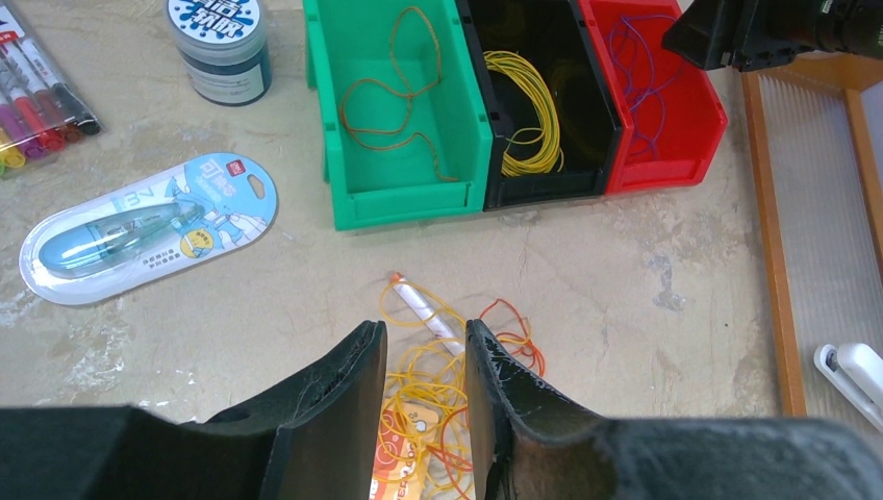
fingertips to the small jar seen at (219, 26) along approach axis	24.4 cm
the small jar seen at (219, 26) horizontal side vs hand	left
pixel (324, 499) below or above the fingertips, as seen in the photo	below
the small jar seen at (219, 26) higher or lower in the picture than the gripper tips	higher
